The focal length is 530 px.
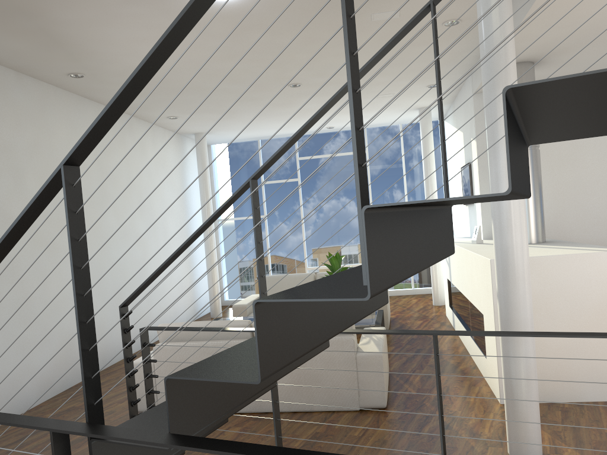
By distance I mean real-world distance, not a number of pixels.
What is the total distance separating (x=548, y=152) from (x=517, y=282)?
9.16 ft

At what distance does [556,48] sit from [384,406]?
2692mm

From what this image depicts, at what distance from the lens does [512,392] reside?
2.37m

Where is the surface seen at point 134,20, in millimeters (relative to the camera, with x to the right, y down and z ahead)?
(-990, -1293, 3075)

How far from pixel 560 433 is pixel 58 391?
11.3 ft

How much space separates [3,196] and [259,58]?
2.06 m

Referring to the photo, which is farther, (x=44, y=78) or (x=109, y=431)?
(x=44, y=78)

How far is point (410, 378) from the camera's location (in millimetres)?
3664

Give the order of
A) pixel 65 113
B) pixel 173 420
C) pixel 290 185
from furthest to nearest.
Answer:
pixel 290 185 > pixel 65 113 > pixel 173 420

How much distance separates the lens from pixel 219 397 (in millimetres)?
1334

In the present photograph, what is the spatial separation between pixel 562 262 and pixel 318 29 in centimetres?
210

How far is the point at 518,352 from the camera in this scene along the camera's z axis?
234 centimetres

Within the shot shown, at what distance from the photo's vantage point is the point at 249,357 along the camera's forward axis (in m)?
1.26

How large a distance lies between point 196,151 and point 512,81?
5084 mm

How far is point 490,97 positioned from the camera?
233 cm

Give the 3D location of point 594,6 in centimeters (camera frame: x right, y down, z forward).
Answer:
(161, -130, 290)

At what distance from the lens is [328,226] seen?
7626 mm

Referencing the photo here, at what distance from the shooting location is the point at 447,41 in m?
3.92

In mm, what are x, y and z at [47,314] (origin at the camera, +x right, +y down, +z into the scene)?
(-1915, 547, 3935)

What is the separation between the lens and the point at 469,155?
17.5 ft

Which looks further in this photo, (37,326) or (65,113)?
(65,113)

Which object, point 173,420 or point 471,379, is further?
point 471,379

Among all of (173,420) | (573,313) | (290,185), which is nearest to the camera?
(173,420)
